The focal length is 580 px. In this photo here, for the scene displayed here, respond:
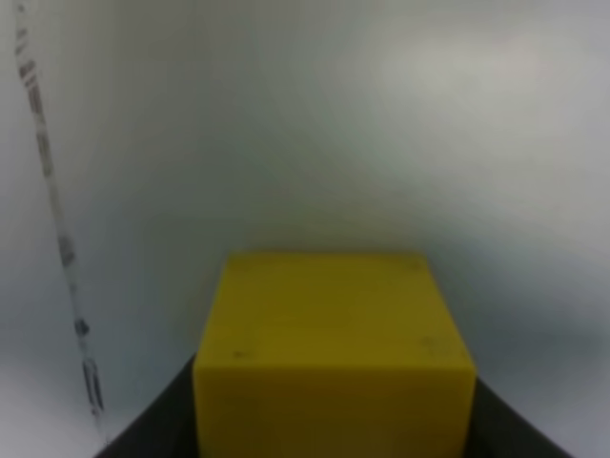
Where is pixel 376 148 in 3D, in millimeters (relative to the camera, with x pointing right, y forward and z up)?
(15, 120, 16)

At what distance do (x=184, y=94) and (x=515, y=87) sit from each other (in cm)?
6.6

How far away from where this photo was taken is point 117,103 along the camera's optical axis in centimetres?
11.9

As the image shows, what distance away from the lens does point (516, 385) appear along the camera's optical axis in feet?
0.459

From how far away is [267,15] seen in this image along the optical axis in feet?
0.365

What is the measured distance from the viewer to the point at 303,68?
0.115 metres

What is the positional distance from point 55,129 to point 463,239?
3.53 inches

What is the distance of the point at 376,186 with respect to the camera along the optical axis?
12.3cm

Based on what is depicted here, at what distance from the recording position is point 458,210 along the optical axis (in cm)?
12.5

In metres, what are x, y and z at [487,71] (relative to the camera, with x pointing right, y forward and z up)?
(0.036, 0.114, 0.030)

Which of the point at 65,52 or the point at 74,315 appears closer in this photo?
the point at 65,52

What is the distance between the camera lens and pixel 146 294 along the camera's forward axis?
135 mm

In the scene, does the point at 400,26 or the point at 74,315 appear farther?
the point at 74,315

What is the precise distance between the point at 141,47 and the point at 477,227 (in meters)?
0.079

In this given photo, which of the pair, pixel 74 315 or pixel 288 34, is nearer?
pixel 288 34

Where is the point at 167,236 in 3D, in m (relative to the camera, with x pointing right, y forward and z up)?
(-0.030, 0.129, -0.002)

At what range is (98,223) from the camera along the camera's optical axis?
129 mm

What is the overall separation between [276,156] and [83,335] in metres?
0.065

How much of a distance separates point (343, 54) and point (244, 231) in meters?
0.043

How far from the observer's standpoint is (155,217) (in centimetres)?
12.8
